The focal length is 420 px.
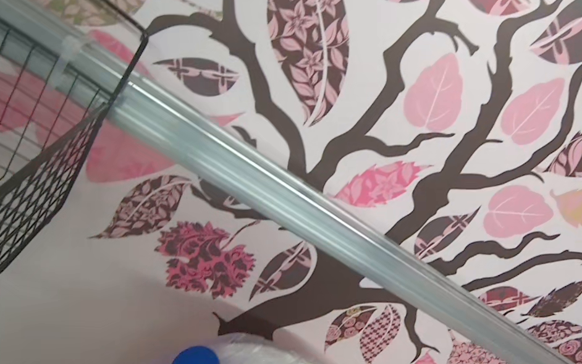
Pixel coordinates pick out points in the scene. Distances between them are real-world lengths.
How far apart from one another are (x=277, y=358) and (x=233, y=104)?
0.203m

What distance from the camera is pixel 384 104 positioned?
0.321 metres

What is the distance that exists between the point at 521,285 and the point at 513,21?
24.8 centimetres

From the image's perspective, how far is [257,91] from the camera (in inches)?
12.73

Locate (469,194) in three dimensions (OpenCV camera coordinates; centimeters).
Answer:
(16.2, 1.0, 35.1)

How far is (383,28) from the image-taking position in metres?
0.298

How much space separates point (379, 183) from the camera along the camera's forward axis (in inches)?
13.84

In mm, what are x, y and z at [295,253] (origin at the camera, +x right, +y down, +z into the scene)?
(7, 63, 389)

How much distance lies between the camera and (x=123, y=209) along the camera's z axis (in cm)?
37.4

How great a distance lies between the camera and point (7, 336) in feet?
1.398

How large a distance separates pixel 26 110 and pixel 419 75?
28.6 centimetres

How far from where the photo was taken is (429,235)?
37.3cm

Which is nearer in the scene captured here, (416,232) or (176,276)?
(416,232)

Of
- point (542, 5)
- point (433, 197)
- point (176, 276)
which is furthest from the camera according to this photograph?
point (176, 276)

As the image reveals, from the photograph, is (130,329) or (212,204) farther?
(130,329)

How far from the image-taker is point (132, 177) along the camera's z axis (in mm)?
361

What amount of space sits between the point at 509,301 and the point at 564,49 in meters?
0.244

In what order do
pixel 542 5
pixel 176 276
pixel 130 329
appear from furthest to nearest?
pixel 130 329, pixel 176 276, pixel 542 5

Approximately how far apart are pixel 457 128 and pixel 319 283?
0.190 meters

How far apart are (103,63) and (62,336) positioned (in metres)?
0.272

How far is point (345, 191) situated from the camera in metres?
0.357

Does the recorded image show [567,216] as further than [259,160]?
Yes

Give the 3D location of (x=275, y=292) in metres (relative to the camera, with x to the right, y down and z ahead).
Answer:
(-0.012, 0.102, 0.411)
